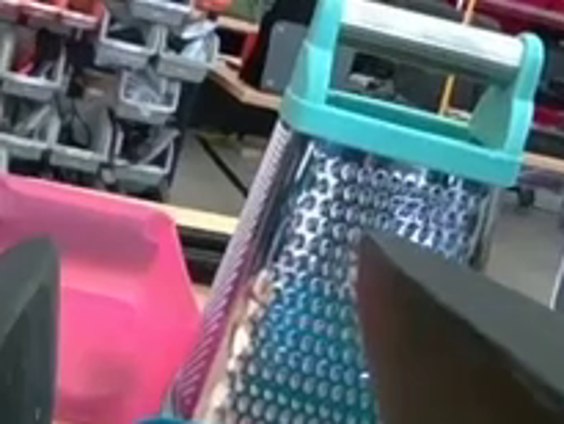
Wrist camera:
| depth to the spot at pixel (491, 287) (cm) | 9.3 |
| depth to the spot at pixel (265, 97) (cm) | 221.4 |
| depth to the spot at pixel (466, 235) (cm) | 44.9 |
| depth to the spot at pixel (229, 315) (cm) | 45.5 |
| depth to the spot at pixel (196, 48) (cm) | 220.7 |
